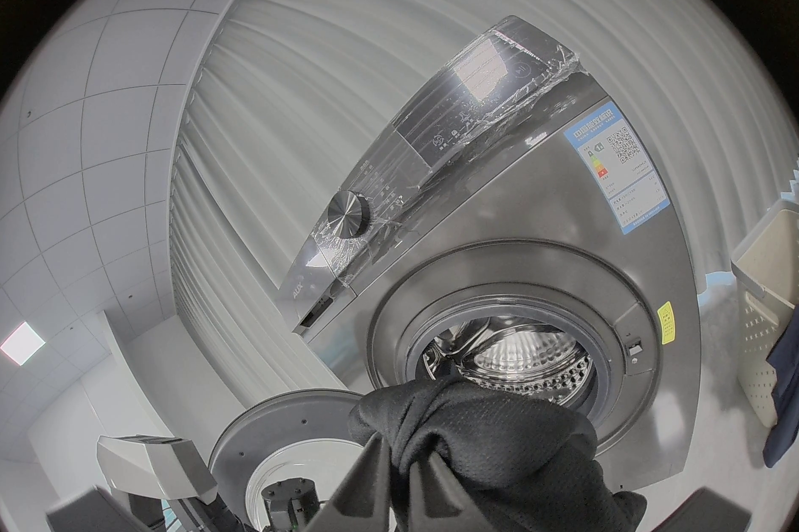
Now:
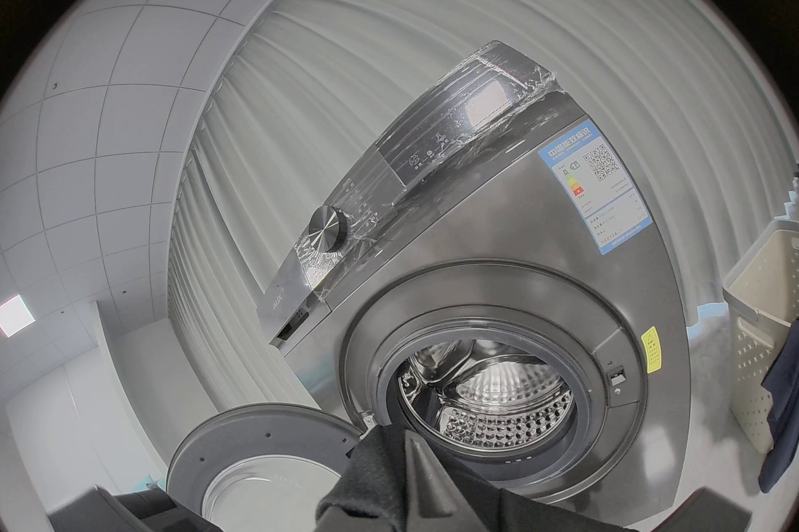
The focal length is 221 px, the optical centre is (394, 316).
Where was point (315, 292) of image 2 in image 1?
[339, 279]
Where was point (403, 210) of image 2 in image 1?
[429, 192]
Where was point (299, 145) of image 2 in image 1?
[293, 126]
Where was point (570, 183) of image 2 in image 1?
[594, 165]
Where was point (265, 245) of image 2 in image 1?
[269, 231]
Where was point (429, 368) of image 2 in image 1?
[447, 341]
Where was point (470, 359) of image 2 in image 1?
[487, 330]
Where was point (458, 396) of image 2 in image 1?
[476, 366]
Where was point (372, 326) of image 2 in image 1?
[398, 308]
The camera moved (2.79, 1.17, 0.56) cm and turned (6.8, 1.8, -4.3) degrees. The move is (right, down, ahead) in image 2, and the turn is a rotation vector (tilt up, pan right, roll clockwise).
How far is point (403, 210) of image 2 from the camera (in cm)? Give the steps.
Same point in image 1: (429, 192)
Lens distortion: too large to triangulate
Estimated depth ≈ 21.8 cm
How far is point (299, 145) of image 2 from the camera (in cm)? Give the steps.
Same point in image 1: (293, 126)
Lens distortion: too large to triangulate
Estimated depth ≈ 82.0 cm
